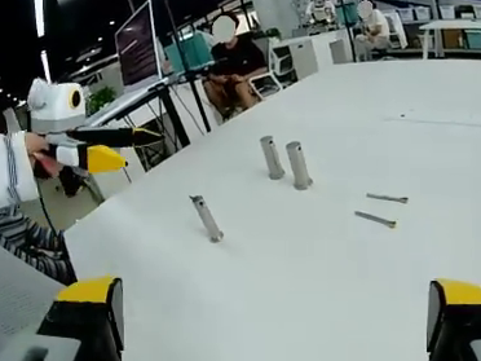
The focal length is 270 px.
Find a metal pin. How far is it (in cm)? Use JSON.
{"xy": [303, 181], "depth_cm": 37.3}
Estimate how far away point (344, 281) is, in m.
0.224
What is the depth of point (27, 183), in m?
0.266
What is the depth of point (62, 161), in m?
0.249
